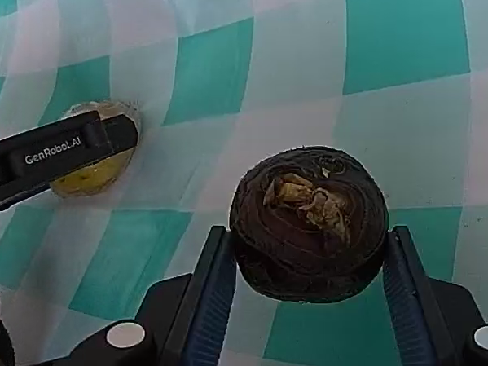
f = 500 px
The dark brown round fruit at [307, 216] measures 3.8 cm across.
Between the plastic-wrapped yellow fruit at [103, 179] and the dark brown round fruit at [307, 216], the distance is 18.4 cm.
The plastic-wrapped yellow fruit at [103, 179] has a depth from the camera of 25.8 cm.
